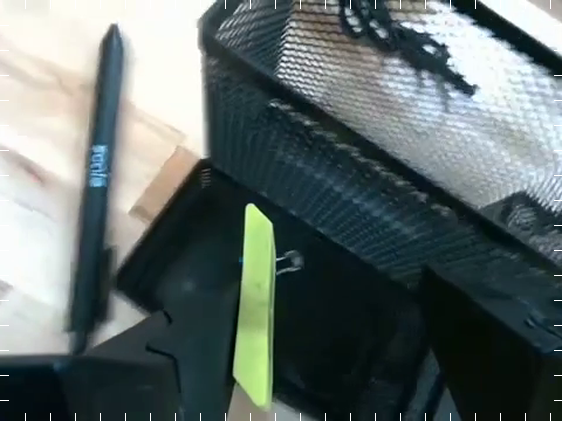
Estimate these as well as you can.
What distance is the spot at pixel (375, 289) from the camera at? That's 17.2 centimeters.
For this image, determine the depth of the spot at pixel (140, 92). Approximately 18.3 centimeters.
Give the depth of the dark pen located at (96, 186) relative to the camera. Somewhere near 15.9 centimeters.
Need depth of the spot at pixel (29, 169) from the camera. Somewhere near 16.4 centimeters.
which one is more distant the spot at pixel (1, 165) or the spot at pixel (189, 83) The spot at pixel (189, 83) is further.
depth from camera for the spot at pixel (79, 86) Somewhere near 17.9 centimeters.
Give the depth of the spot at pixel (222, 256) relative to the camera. I'd say 16.6 centimeters.
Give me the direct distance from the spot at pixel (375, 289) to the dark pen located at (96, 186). I get 12.7 centimeters.
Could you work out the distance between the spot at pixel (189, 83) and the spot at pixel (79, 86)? That's roughly 4.9 centimeters.
